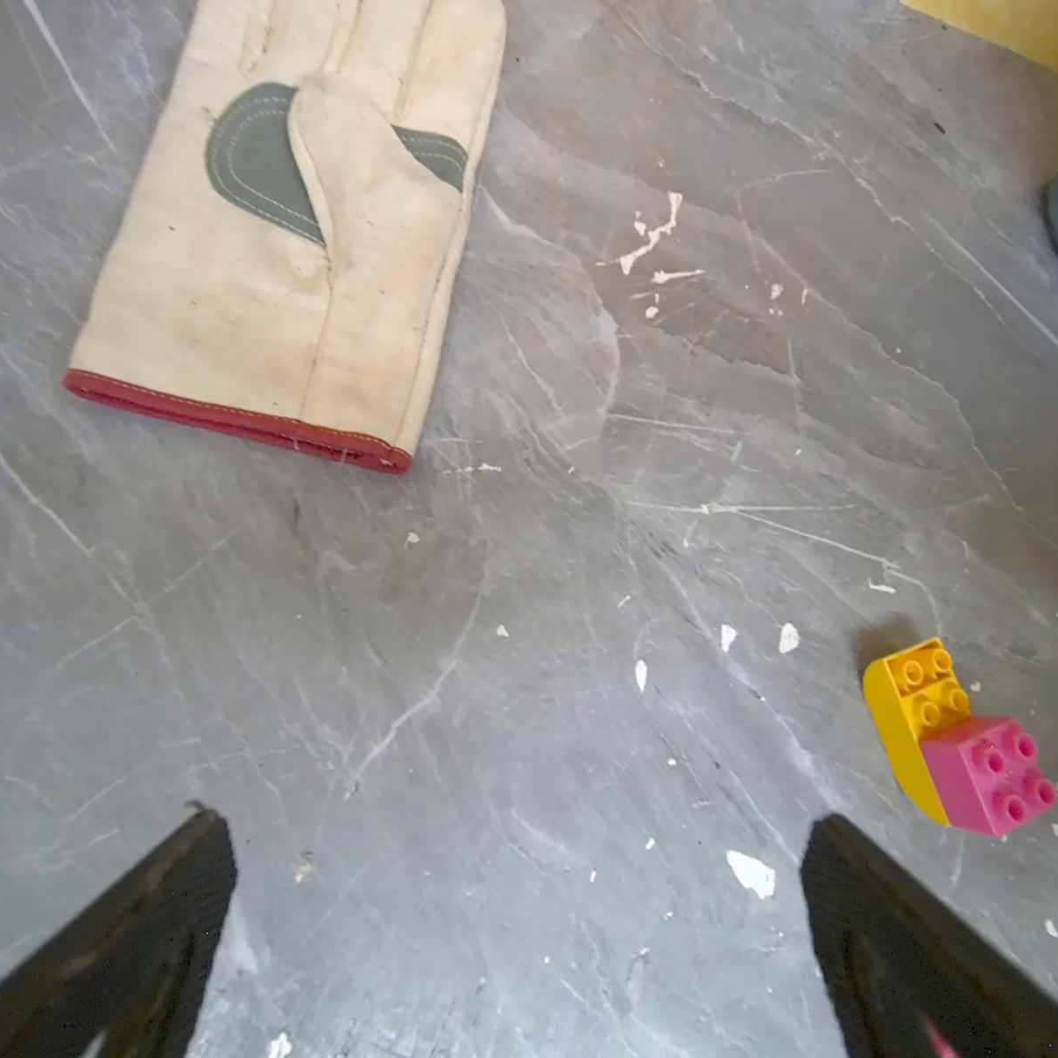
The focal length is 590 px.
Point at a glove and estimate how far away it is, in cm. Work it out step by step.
Position in the image: (271, 295)
Edge pixels: (145, 163), (463, 241)
Apparent size = sqrt((463 - 145)**2 + (241 - 163)**2) = 327 px
Physical size ~ 13.2 cm
Distance = focal length * physical size / apparent size = 590 * 13.2 / 327 = 23.8 cm
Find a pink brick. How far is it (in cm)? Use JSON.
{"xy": [983, 755], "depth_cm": 21.8}
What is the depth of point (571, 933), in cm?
21.3
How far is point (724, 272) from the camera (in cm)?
30.7
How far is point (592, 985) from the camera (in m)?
0.210
